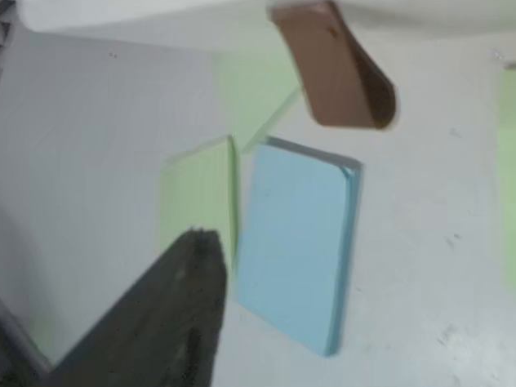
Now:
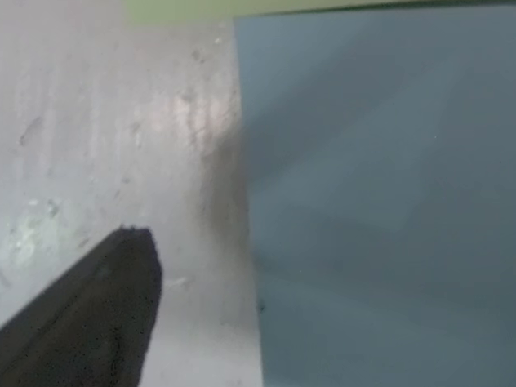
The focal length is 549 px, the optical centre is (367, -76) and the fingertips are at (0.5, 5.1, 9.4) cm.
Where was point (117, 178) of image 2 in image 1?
[488, 373]
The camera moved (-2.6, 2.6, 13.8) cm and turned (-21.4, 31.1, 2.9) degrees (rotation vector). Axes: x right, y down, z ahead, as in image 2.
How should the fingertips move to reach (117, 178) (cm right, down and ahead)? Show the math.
In image 1: (488, 373)
Lens distortion: small
With the camera's turn undone = (488, 373) rotated by (21.4, -31.1, -2.9) degrees = (199, 106)
Shift in x = 199 − 117 = 82 px
Pixels from centre = 199 − 367 = -168 px
Depth = (focal length × move right − pixels from centre × move ahead) / shift = (549 × (-2.6) − (-168) × 13.8) / 82 = (-1427.4 − (-2318.4)) / 82 = 891 / 82 = 10.9 cm
Right of the camera ≈ -5.0 cm
Down from the camera ≈ 4.7 cm
Offset = (right, down, depth) − fingertips = (-5.0, 4.7, 10.9) − (0.5, 5.1, 9.4) = (-5.5, -0.4, 1.5) cm
If I closed now, would that point be between the fingertips? no
